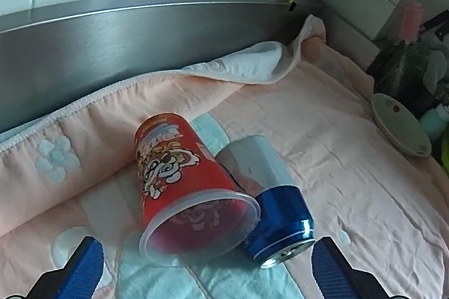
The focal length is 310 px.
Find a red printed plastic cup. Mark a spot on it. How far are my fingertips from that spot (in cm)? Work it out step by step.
Where the fingertips would meet: pixel (207, 239), depth ≈ 13.1 cm
Red printed plastic cup: pixel (195, 197), depth ≈ 18.8 cm
Forward = object depth − fingertip depth = 18.8 − 13.1 = 5.7 cm
Right of the fingertips ≈ -0.8 cm
Down from the fingertips ≈ -1.1 cm
Total distance = √(forward² + right² + down²) = √(5.7² + (-0.8)² + (-1.1)²) = 5.9 cm
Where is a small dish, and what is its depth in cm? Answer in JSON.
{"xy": [395, 121], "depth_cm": 60.1}
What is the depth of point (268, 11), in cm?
44.8
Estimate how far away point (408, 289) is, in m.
0.312
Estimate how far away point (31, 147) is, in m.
0.230
